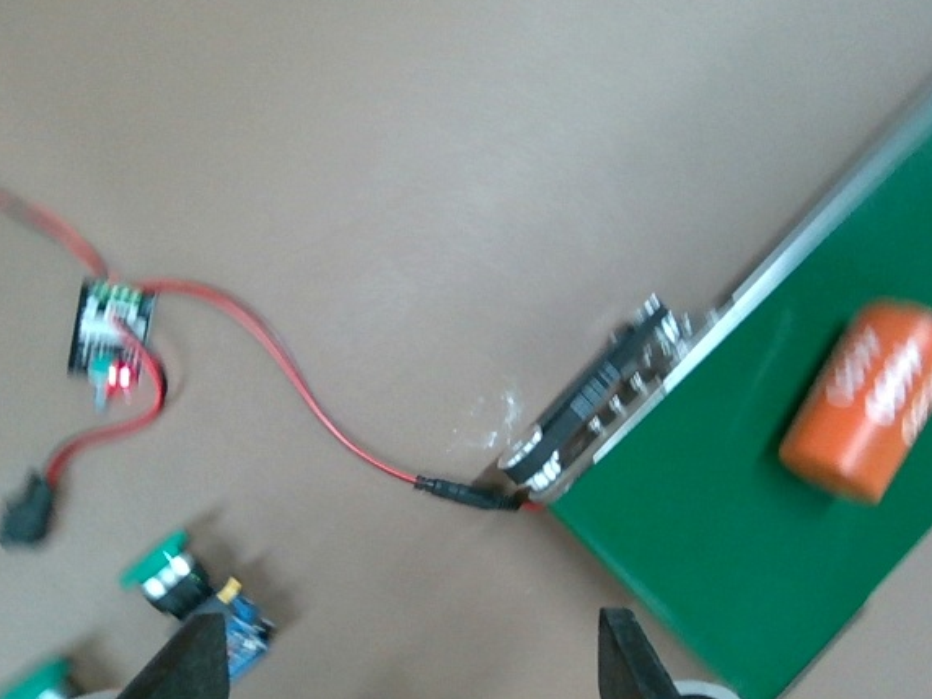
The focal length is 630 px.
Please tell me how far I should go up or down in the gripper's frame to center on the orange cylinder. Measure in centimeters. 4.4 cm up
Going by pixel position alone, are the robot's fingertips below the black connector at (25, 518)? yes
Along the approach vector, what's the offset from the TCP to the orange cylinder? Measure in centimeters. 12.0 cm
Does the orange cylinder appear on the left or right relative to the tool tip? right
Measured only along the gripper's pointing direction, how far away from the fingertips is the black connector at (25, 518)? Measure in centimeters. 15.5 cm
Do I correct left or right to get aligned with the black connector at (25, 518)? left
